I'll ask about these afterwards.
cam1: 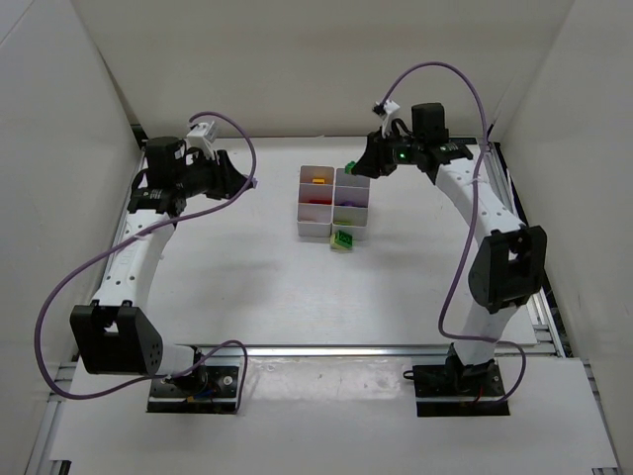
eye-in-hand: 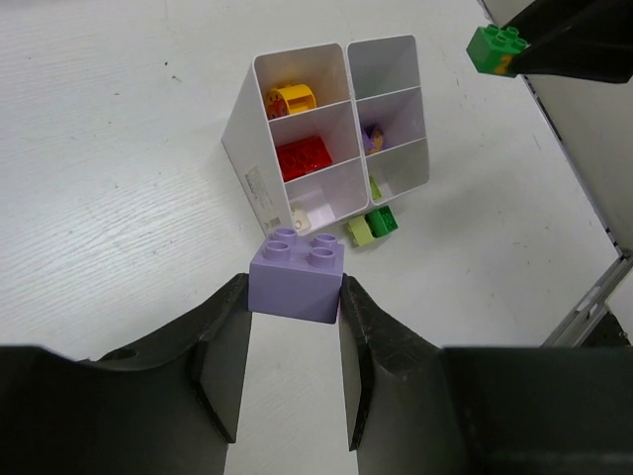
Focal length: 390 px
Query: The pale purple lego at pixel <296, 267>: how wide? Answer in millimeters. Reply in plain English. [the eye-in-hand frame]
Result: About 31 mm across.
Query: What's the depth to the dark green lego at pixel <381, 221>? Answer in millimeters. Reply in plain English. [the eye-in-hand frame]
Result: Approximately 433 mm.
